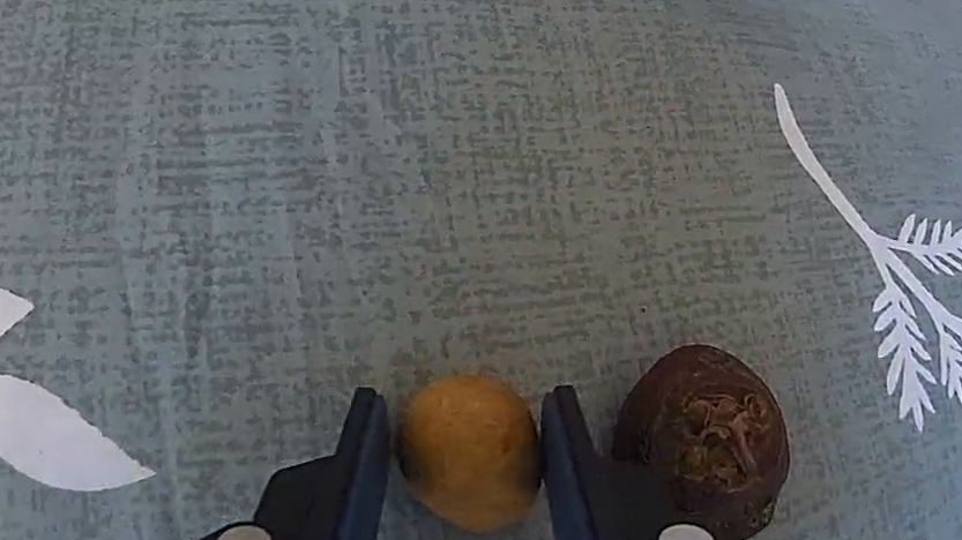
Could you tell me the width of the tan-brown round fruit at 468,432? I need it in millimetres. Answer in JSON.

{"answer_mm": 23}

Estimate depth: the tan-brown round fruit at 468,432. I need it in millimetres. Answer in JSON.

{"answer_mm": 117}

